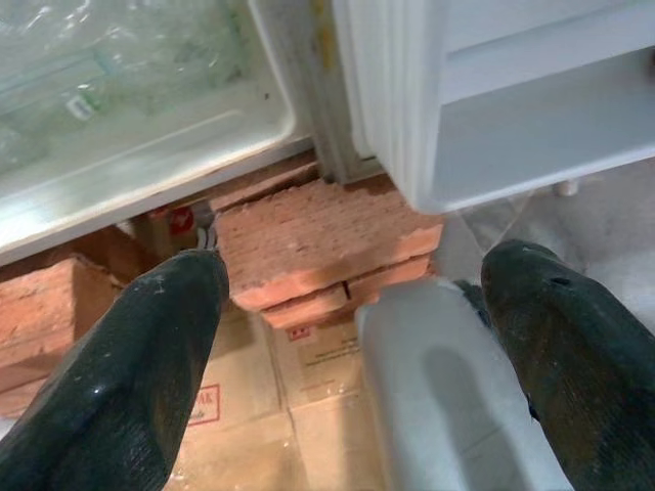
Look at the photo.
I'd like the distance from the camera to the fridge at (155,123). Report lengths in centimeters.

40.7 cm

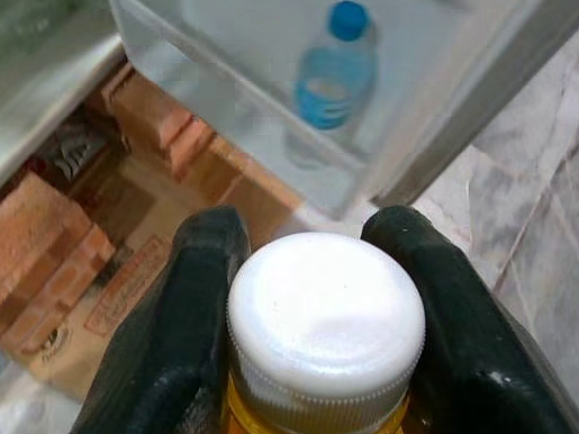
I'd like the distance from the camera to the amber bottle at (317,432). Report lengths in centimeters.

6.5 cm

